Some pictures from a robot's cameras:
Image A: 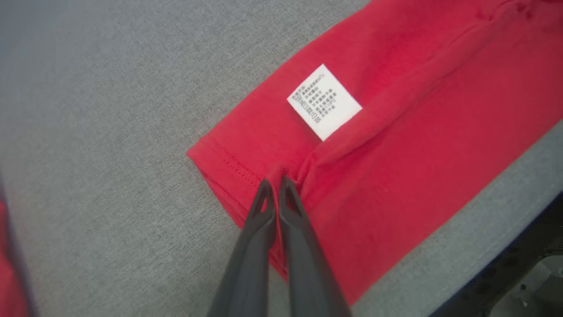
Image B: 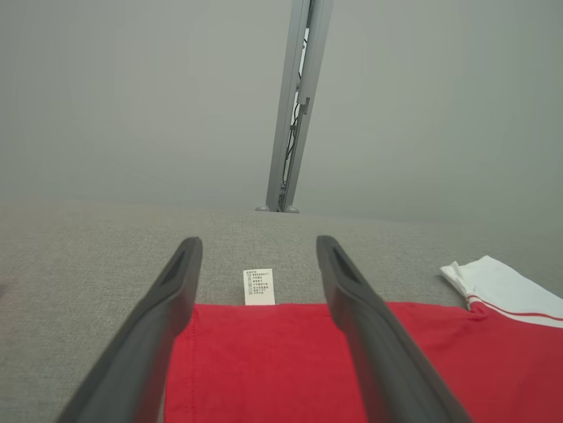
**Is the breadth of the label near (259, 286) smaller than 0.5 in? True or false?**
False.

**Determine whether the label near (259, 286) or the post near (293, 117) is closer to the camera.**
label

